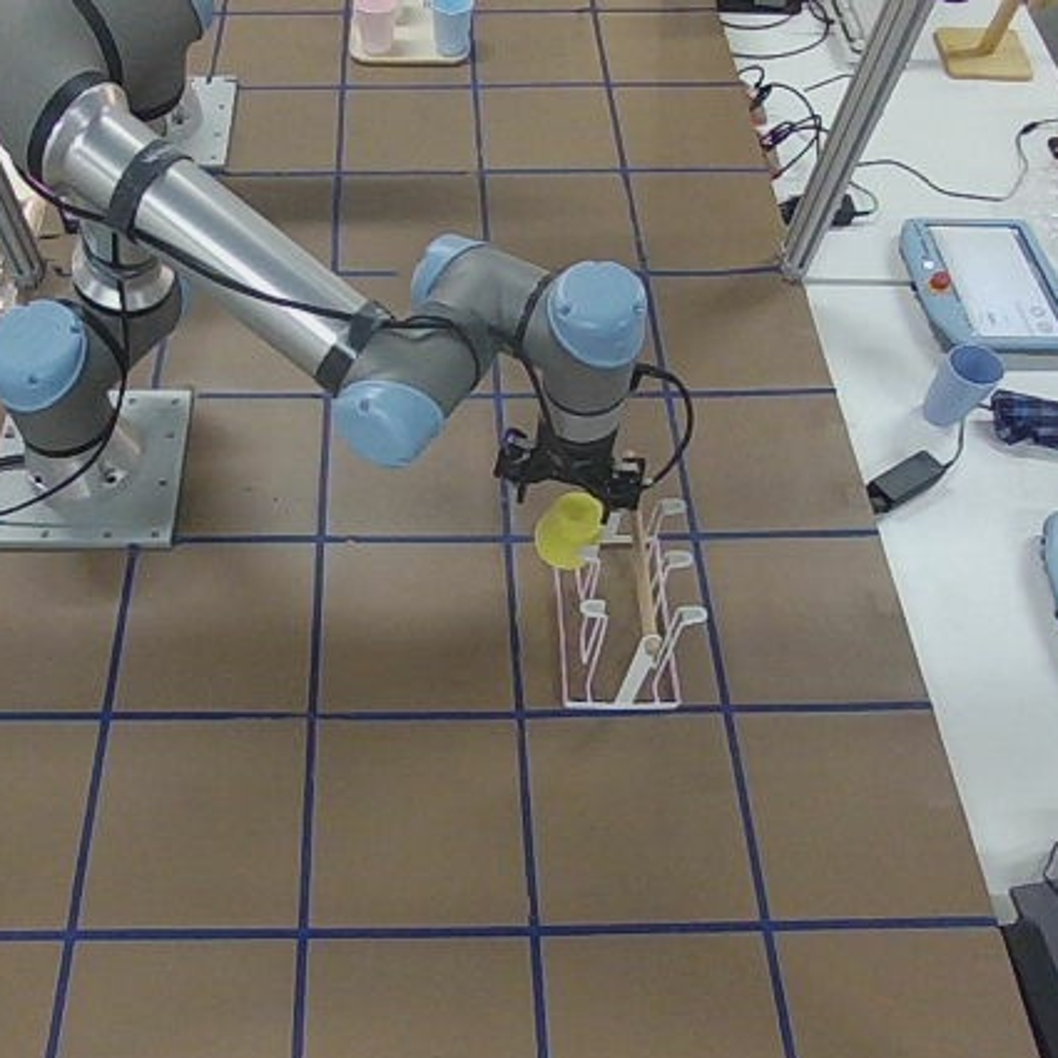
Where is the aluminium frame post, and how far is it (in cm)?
(889, 68), 111.3 cm
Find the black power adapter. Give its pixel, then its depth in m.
(914, 471), 1.296 m
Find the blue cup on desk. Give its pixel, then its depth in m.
(964, 377), 1.294 m
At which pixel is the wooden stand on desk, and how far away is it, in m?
(992, 53), 1.796 m
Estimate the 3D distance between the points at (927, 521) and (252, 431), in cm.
94.5
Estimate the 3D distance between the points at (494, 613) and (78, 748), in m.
0.509
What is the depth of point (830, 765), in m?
1.028
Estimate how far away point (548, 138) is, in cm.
158.3
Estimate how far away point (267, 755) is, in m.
1.038
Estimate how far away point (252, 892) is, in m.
0.966
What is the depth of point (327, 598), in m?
1.140
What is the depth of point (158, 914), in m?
0.954
